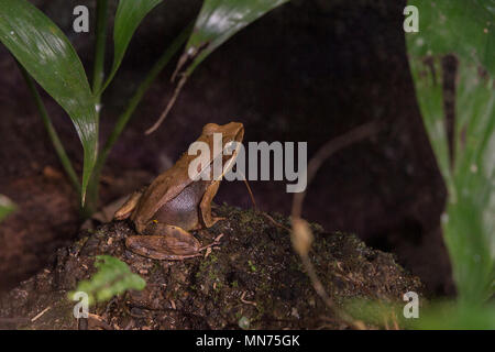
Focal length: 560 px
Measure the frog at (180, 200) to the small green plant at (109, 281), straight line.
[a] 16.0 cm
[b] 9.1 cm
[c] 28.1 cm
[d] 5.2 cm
d
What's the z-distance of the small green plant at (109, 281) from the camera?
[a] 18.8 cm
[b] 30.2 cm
a
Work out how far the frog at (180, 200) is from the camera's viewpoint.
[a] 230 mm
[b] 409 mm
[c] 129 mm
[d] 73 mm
a
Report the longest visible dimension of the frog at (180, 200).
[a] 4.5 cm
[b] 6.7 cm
b
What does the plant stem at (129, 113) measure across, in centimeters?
0.4 cm
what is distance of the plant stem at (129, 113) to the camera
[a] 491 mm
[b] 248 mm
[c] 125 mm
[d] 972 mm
b
